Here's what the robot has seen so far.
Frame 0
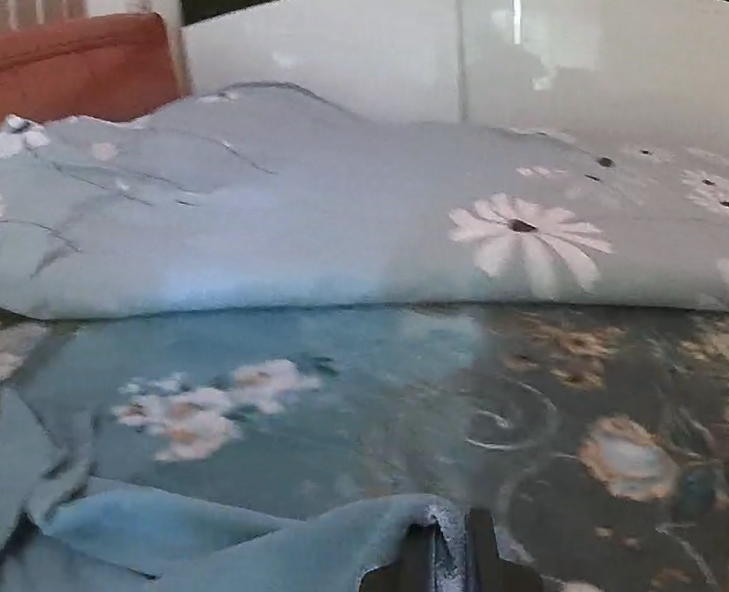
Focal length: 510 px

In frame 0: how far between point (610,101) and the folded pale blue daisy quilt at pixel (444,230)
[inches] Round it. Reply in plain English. Roughly 50in in a straight line.
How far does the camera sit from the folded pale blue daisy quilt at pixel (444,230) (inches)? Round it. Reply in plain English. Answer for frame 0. Maybe 23in.
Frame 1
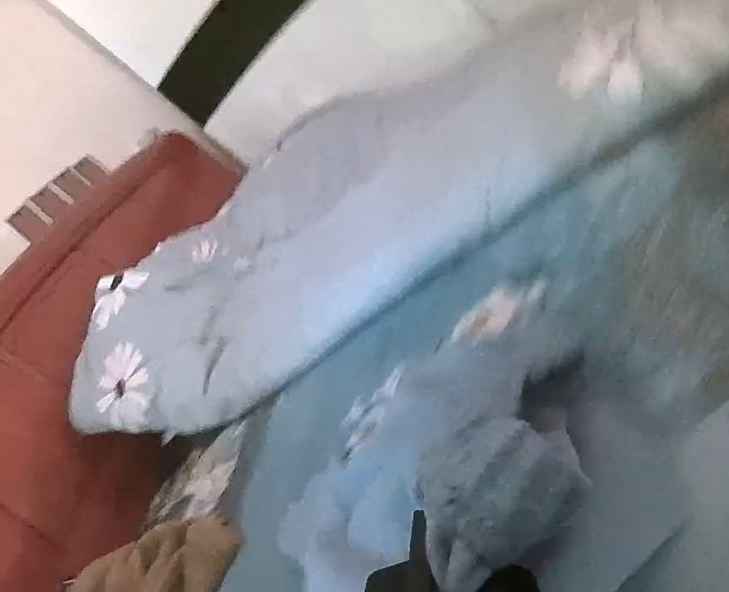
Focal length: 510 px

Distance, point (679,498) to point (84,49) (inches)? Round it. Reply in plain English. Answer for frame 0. I get 64in.
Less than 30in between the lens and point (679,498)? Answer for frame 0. yes
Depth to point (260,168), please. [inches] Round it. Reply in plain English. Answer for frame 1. Its depth is about 54in.
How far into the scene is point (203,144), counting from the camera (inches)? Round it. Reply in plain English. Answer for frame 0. It's 42in away.
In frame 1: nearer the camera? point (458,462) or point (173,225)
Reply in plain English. Point (458,462) is in front.
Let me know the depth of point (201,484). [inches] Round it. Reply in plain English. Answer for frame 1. Around 29in.
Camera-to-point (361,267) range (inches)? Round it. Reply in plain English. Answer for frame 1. That's 24in.
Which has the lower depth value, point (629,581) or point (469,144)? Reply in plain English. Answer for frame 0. Closer: point (629,581)
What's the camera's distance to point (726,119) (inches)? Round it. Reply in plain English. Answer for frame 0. Roughly 53in.
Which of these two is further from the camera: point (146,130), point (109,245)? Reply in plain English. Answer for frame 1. Looks like point (146,130).
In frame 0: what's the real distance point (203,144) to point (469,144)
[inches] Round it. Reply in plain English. That's roughly 23in.
